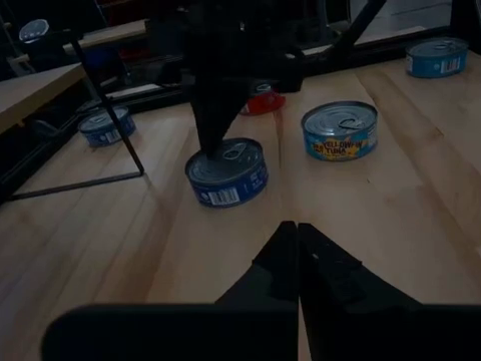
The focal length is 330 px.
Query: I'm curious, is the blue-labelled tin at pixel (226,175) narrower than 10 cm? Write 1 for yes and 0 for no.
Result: 1
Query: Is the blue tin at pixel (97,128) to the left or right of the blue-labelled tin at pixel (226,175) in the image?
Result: left
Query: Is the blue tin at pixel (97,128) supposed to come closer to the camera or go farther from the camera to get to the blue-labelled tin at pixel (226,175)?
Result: closer
